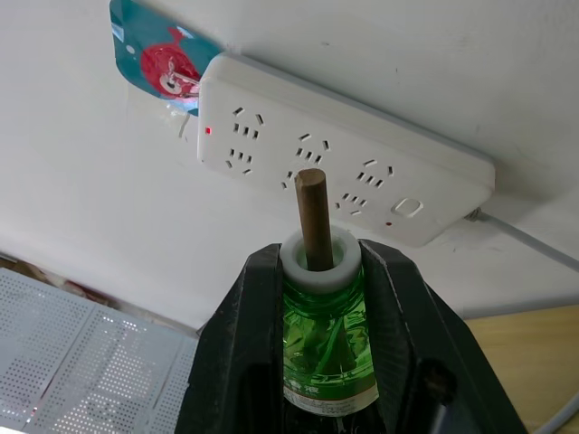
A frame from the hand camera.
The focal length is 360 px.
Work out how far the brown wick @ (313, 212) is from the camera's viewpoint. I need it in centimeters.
8.2 centimetres.

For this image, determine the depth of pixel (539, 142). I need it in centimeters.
20.2 centimetres.

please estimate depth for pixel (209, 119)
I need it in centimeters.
21.8 centimetres.

